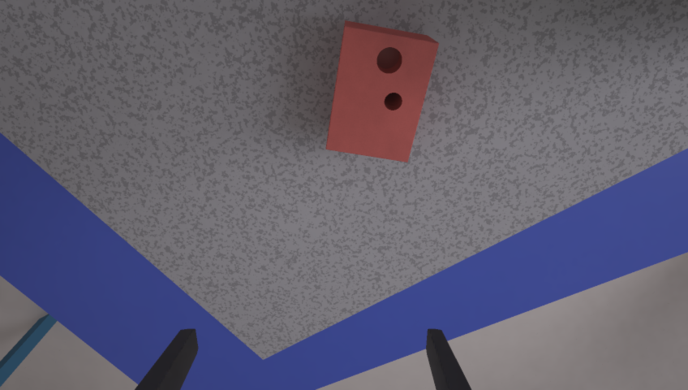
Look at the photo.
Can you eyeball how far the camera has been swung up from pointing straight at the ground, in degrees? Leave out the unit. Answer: 29
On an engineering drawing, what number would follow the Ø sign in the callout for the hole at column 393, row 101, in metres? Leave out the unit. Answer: 0.013
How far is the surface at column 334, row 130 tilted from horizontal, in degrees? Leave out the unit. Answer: 0
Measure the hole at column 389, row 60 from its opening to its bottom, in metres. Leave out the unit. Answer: 0.018
